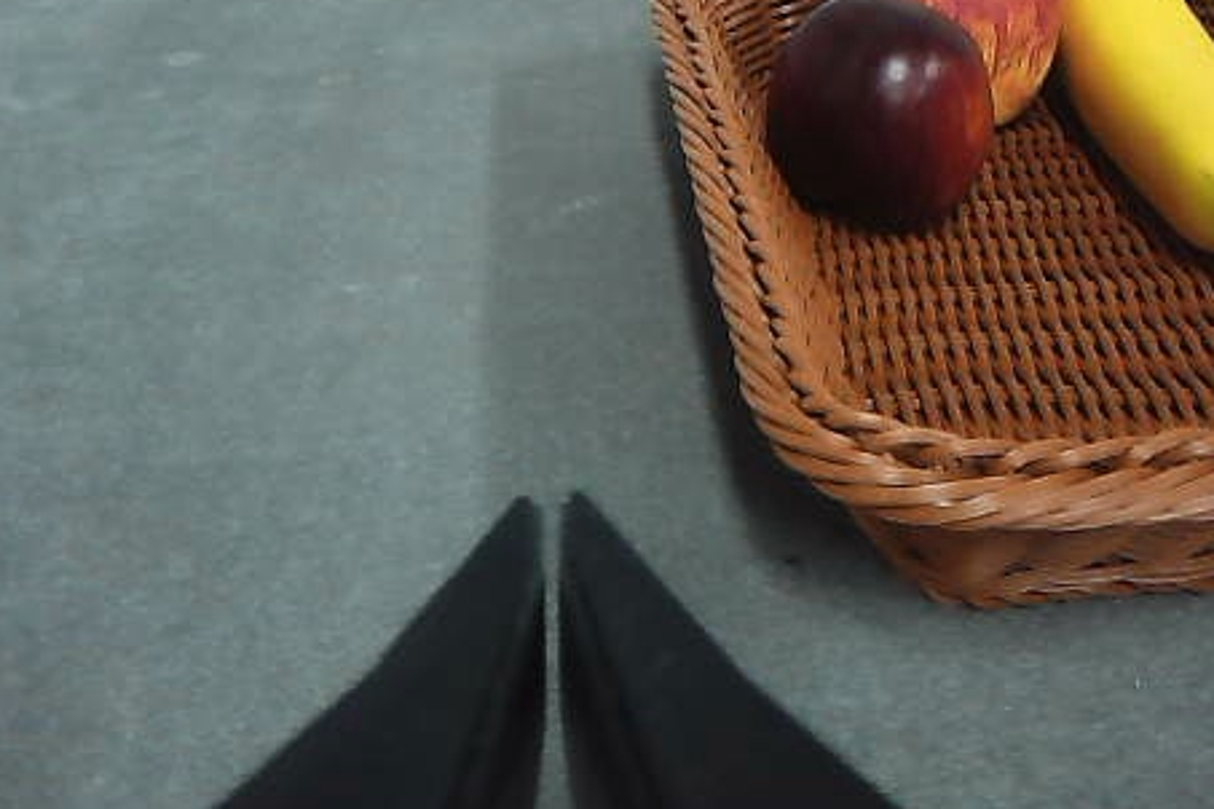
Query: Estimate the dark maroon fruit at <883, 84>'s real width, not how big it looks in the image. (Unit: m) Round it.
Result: About 0.06 meters
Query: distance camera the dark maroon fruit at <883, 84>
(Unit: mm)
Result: About 327 millimeters
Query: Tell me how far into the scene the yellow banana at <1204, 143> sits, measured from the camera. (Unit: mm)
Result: About 317 millimeters
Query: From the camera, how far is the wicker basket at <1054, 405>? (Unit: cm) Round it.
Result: About 29 centimeters
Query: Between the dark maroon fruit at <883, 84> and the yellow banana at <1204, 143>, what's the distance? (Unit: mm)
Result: About 83 millimeters
